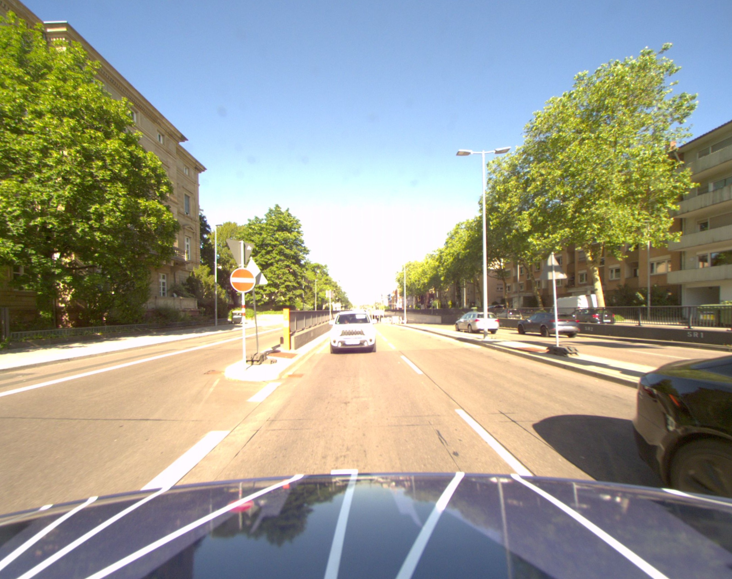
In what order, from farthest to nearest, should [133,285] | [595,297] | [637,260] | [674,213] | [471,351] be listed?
[637,260] → [595,297] → [674,213] → [133,285] → [471,351]

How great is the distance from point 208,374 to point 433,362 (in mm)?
6465

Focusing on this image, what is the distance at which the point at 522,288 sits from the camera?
54.5m

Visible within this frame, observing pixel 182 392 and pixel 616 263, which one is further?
pixel 616 263

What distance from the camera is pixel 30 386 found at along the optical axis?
666 cm

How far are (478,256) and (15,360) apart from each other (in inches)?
1594

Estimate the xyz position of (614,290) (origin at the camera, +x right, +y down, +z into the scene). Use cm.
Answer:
(2668, 26, 3499)

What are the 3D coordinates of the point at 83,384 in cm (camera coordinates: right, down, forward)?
(-664, 222, 691)

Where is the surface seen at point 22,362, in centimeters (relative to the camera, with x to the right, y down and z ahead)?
(-1030, 218, 879)

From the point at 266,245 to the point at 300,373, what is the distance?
32.3m

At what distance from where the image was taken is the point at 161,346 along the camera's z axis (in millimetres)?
13629

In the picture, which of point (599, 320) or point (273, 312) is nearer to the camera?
point (599, 320)

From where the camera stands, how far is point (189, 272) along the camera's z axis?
30.1 meters

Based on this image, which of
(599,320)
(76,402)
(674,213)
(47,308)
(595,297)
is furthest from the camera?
(595,297)

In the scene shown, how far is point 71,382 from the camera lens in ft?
23.0

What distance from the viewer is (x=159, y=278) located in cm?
2389

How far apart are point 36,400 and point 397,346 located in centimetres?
1134

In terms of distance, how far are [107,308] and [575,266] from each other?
47.5 metres

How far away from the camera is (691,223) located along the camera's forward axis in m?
27.3

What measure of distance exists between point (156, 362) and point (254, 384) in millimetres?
5053

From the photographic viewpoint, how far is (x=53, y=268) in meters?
11.3

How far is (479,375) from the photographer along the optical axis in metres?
7.51

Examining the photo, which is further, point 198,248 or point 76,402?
point 198,248
